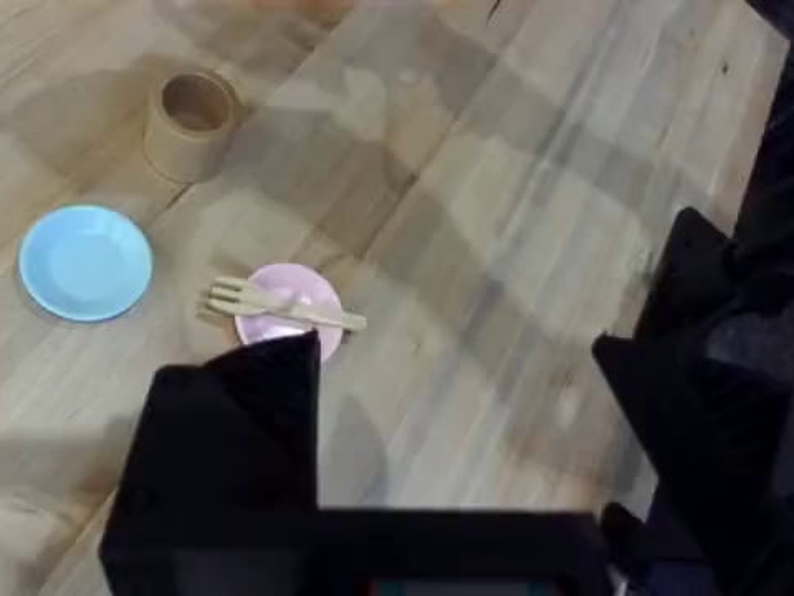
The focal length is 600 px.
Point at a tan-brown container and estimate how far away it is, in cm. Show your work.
Location: (192, 110)
Edge pixels: (184, 181), (200, 68)
Size in pixels = √((200 − 184)² + (181 − 68)²) = 114 px
Actual size ≈ 7.7 cm
Distance = focal length × actual size / size in pixels = 600 × 7.7 / 114 = 40.5 cm
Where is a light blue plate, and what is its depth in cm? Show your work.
Location: (86, 262)
Edge pixels: (86, 206), (86, 320)
Size in pixels = 320 − 206 = 114 px
Actual size ≈ 7.7 cm
Distance = focal length × actual size / size in pixels = 600 × 7.7 / 114 = 40.5 cm
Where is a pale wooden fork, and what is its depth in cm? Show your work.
Location: (240, 298)
Edge pixels: (211, 292), (365, 318)
Size in pixels = √((365 − 211)² + (318 − 292)²) = 156 px
Actual size ≈ 11.1 cm
Distance = focal length × actual size / size in pixels = 600 × 11.1 / 156 = 42.7 cm
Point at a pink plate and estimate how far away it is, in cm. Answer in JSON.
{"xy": [288, 280], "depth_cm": 43.4}
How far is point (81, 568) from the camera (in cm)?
34.4
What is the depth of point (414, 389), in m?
0.45
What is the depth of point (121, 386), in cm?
38.1
